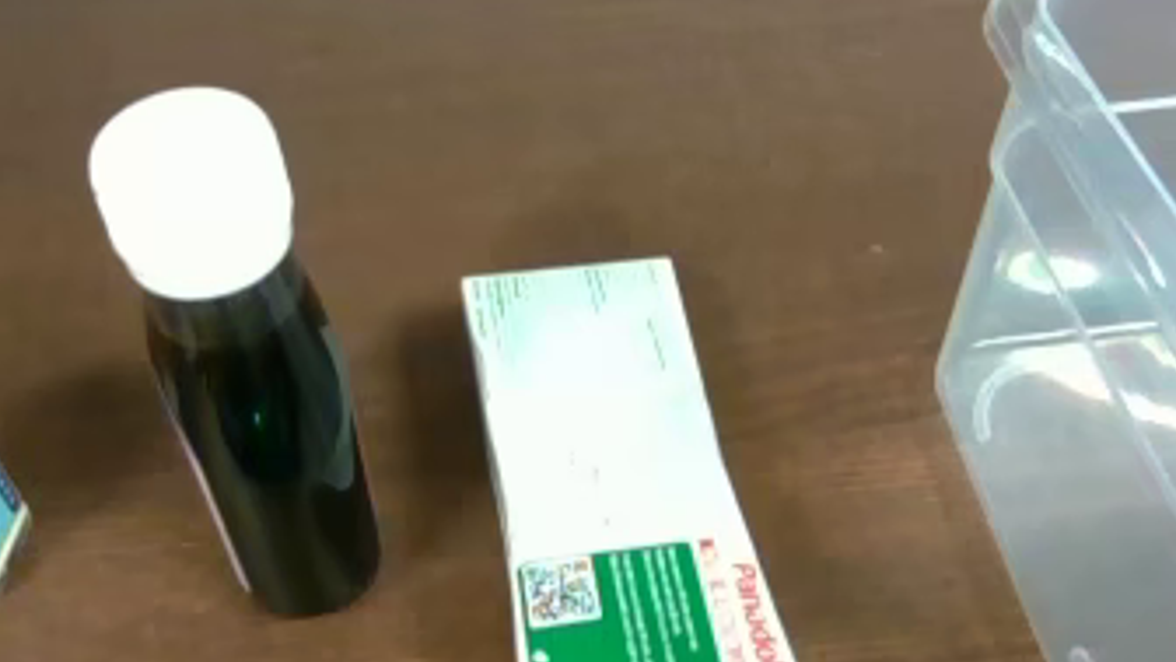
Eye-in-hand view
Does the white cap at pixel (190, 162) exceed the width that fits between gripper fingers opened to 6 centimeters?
Nope
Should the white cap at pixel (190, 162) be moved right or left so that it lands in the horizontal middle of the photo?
Right
